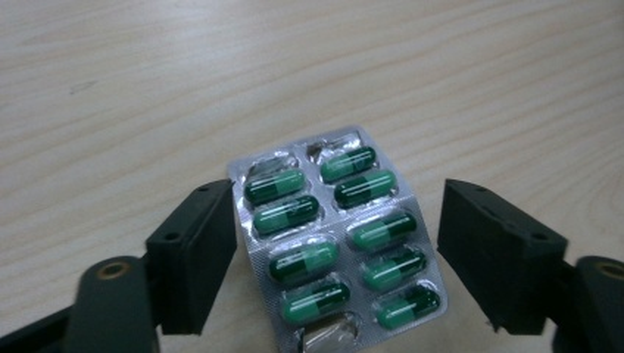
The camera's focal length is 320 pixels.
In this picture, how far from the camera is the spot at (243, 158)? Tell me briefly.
The depth is 12.8 centimetres.
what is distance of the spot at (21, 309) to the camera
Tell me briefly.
I'd say 10.4 centimetres.
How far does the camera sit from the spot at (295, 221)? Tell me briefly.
Its depth is about 10.4 centimetres.
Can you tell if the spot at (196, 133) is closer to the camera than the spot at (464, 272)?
No.
